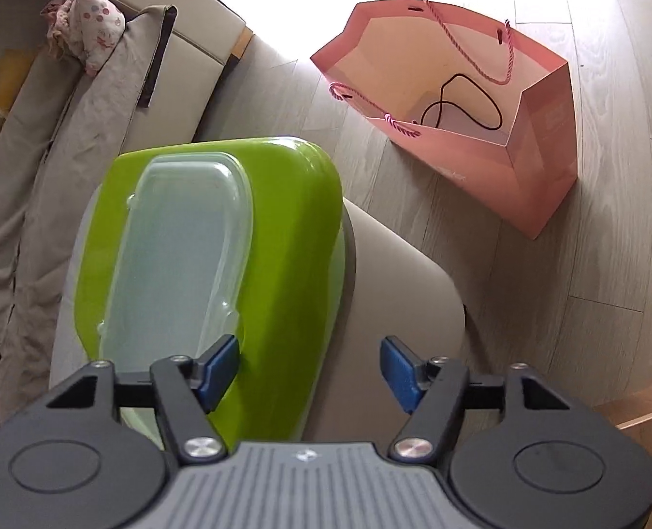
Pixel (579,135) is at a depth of 17.2 in.
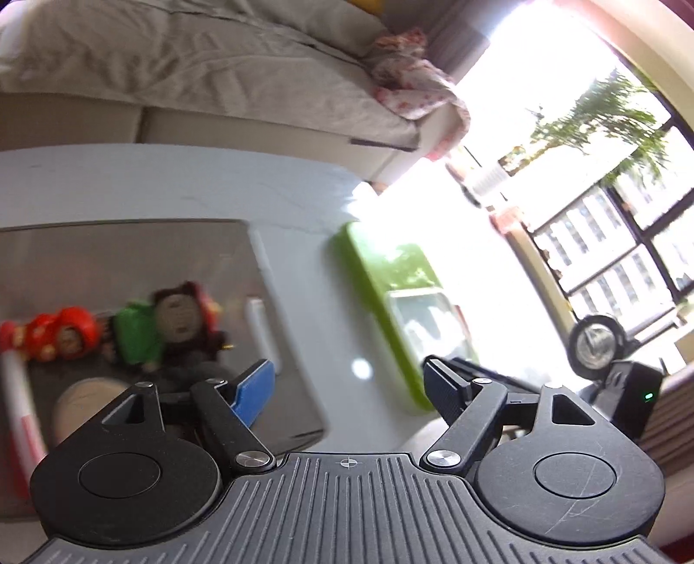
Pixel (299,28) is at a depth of 45.1 in.
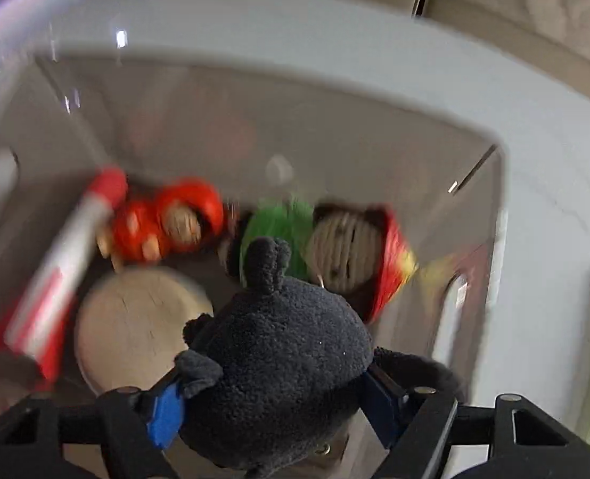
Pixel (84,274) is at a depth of 11.1 in.
